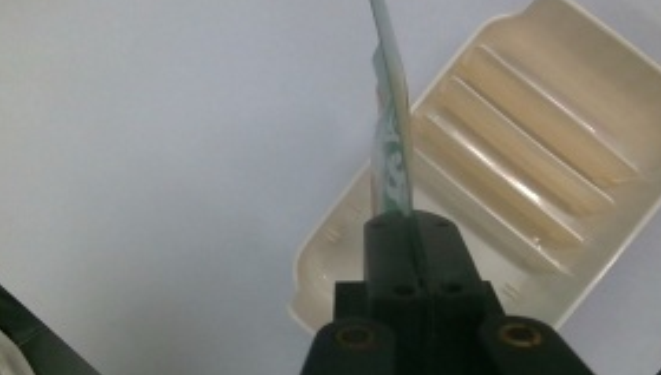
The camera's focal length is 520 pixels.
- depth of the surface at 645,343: 353 mm.
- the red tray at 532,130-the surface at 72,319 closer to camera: No red tray visible.
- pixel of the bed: Not visible.
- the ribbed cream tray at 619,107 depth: 328 mm.
